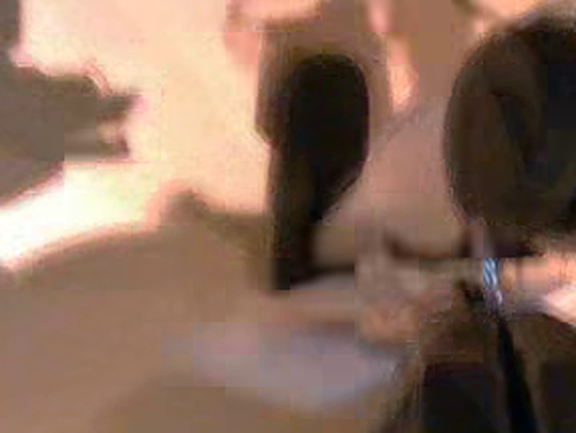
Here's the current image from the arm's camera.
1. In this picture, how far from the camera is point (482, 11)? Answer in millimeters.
649 millimeters.
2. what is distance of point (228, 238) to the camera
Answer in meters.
0.606 meters.
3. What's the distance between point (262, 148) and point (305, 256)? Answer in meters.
0.090 meters.
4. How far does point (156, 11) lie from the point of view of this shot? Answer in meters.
0.564 meters.
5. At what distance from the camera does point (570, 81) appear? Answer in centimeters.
24.9 centimeters.
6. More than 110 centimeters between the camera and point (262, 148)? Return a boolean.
False
